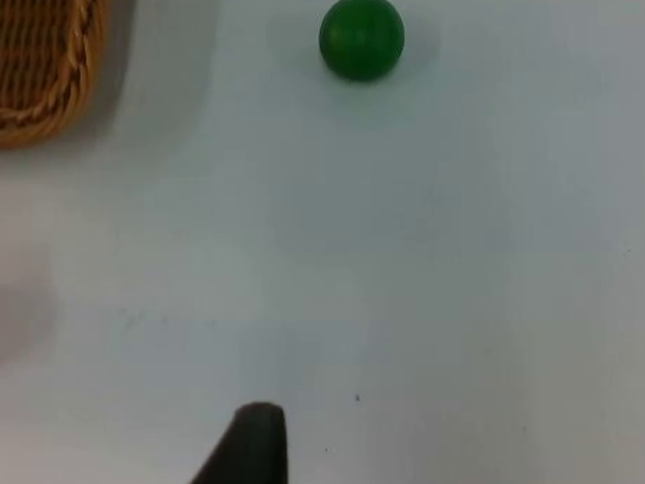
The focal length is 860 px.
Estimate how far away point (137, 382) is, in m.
0.398
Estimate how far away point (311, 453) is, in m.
0.382
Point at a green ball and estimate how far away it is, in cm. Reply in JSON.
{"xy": [361, 36], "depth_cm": 42.9}
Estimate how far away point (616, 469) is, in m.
0.376
